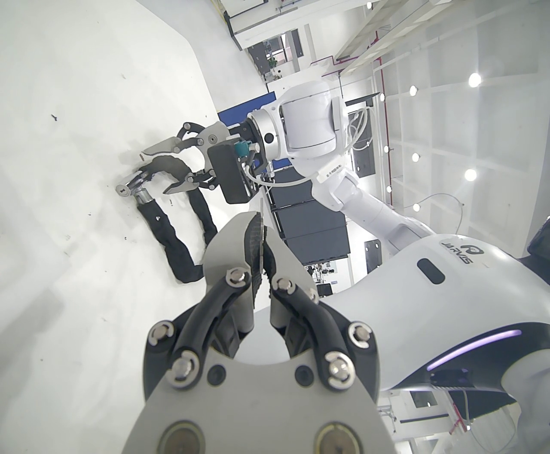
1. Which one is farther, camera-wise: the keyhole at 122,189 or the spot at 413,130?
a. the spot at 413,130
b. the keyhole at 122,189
a
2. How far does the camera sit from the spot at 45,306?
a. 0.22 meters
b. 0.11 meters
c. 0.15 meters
c
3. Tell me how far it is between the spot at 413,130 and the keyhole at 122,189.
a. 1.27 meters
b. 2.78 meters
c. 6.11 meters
c
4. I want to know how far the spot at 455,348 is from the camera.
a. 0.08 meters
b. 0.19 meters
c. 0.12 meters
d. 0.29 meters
d
